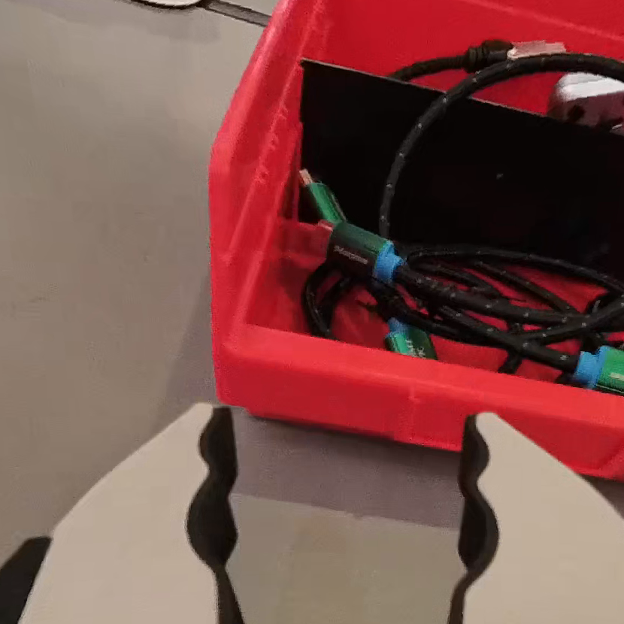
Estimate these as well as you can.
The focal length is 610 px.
The camera sees the spot at (122,555) at a depth of 8.2cm.
Measured in 3D, the distance from the spot at (310,525) to the spot at (474,525) is 11.8cm.
Measured from the camera, the closer of the spot at (313,260) and the spot at (310,525) is the spot at (310,525).
Looking through the camera, the spot at (379,355) is about 19.7cm away.
The direct distance between the spot at (313,260) and the spot at (379,355) works out to 11.3cm.
The depth of the spot at (474,525) is 9.5cm.
